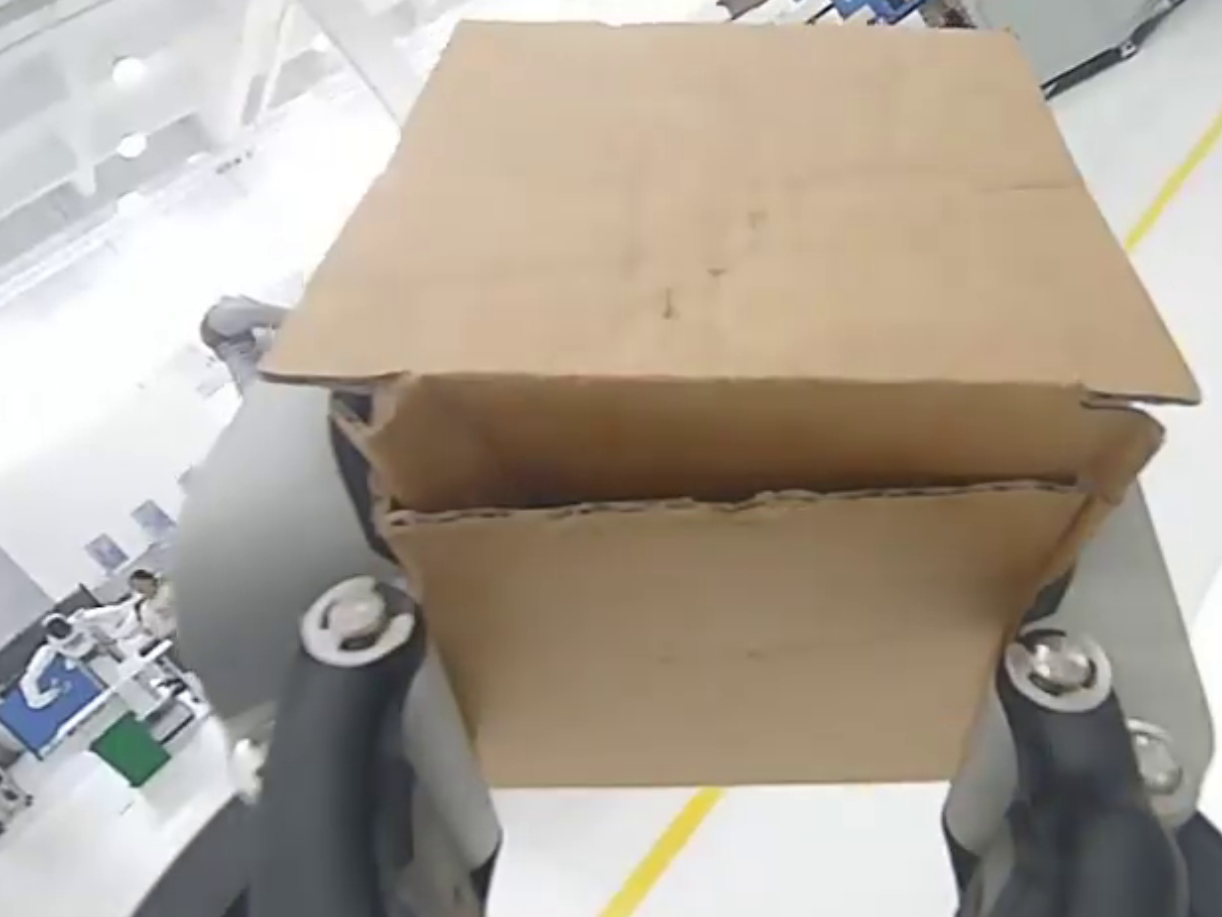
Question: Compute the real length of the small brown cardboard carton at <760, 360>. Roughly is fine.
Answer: Approximately 104 millimeters.

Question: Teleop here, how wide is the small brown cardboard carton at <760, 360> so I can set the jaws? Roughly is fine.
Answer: Around 69 millimeters, I'd say.

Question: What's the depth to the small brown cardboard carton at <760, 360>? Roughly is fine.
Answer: About 84 millimeters.

